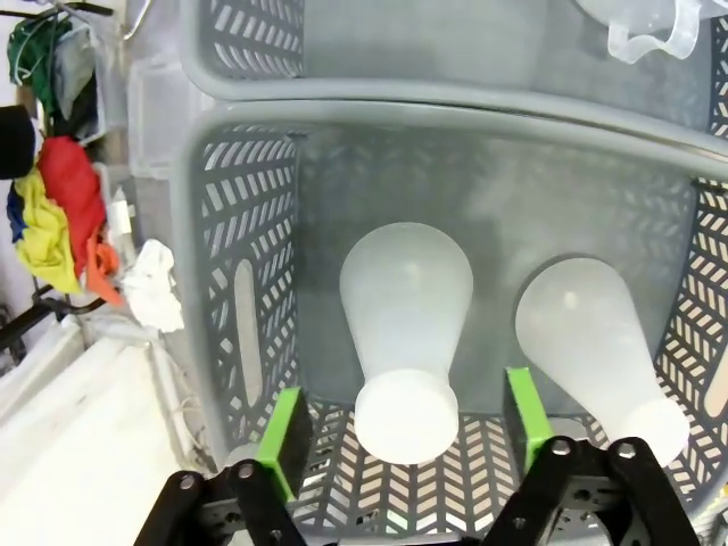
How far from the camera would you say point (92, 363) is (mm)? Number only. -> 1275
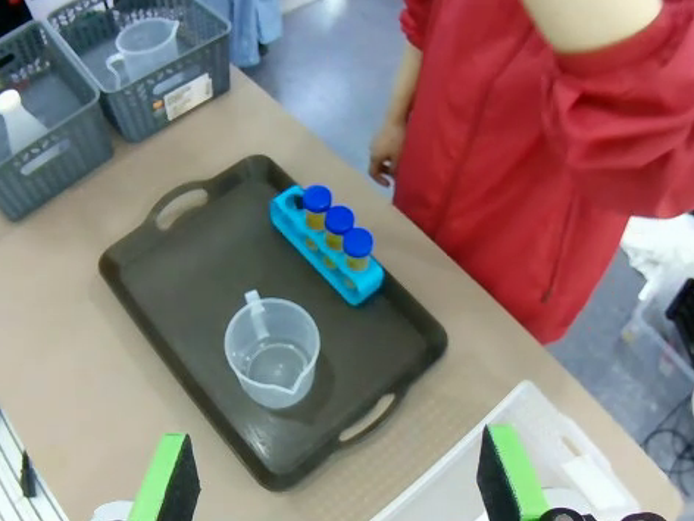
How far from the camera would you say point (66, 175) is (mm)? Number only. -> 719
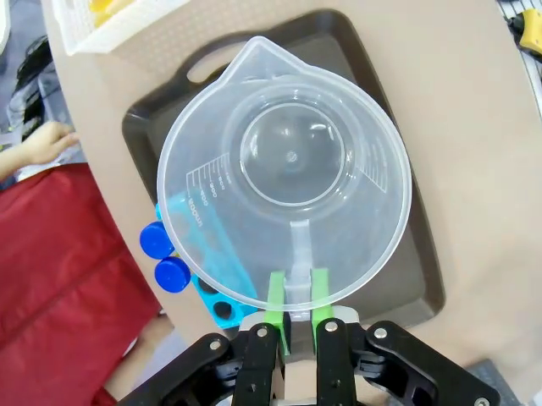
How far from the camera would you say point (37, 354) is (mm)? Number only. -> 294
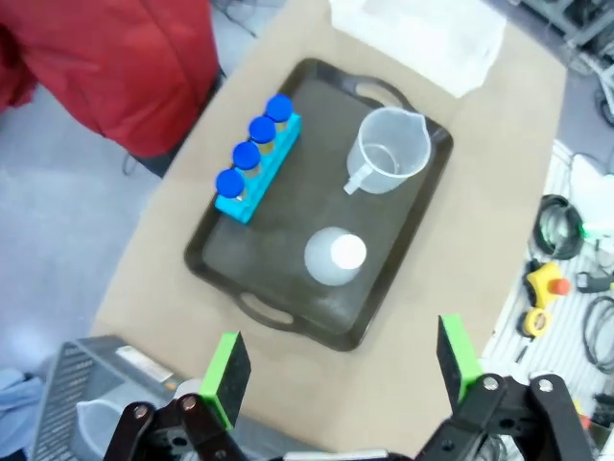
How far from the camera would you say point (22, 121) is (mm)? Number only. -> 1402
